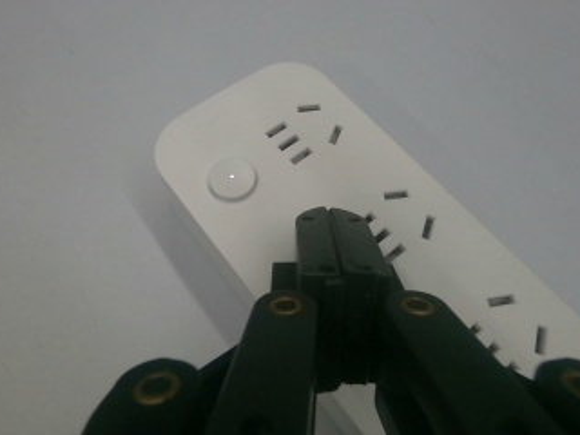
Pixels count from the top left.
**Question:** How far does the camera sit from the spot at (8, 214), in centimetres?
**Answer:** 14.6 cm.

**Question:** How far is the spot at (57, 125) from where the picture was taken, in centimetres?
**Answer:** 16.3 cm.

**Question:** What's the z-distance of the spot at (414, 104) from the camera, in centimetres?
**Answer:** 17.6 cm.

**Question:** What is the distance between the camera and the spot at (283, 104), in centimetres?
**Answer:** 13.3 cm.

